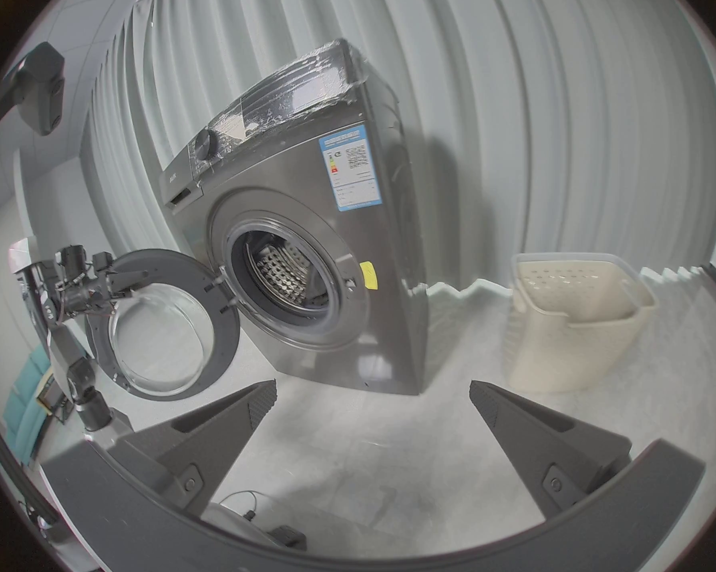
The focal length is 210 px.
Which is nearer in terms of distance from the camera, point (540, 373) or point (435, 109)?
point (540, 373)

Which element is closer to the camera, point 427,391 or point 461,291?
point 427,391

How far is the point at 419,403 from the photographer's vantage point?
1.947 feet

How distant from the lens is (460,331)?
778 millimetres

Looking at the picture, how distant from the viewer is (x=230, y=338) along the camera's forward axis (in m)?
0.564

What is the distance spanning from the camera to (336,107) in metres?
0.214

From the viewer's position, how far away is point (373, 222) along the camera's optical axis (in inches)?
12.00

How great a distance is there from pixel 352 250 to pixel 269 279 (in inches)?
16.12

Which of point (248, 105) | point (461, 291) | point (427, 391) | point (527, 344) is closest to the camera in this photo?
point (248, 105)

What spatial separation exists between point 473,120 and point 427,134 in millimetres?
180

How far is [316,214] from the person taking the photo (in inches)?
12.98

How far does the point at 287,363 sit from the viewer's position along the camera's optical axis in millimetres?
733

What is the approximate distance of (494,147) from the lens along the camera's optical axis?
0.569 metres

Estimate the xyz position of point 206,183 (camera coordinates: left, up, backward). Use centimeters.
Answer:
(32.1, 21.1, -35.3)

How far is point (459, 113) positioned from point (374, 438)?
3.575ft

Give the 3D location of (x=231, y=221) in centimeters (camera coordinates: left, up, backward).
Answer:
(28.2, 14.1, -40.9)

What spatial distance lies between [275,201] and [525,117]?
852 millimetres

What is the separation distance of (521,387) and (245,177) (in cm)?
87.1

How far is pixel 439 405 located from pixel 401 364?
229mm

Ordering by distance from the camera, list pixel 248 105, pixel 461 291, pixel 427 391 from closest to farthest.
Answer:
pixel 248 105 → pixel 427 391 → pixel 461 291

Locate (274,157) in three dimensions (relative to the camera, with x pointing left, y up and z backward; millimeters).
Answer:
(133, 200, -282)

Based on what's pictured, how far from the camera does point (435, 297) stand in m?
0.989

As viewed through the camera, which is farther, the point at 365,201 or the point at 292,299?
the point at 292,299
